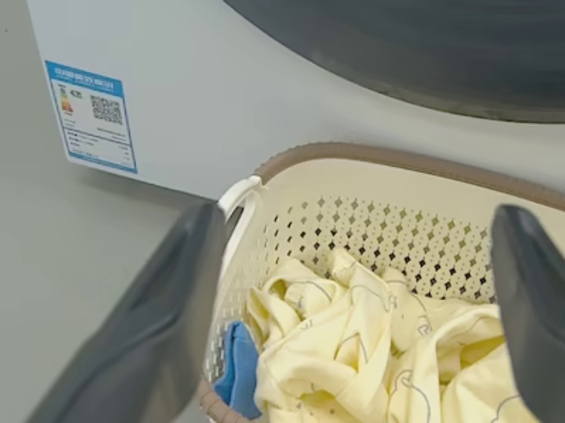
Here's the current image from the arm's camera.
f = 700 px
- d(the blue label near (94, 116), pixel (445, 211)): 28.4 centimetres
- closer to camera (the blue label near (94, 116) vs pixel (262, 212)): Pixel (262, 212)
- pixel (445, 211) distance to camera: 50.0 centimetres
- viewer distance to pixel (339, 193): 51.0 centimetres
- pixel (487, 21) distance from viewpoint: 35.6 centimetres
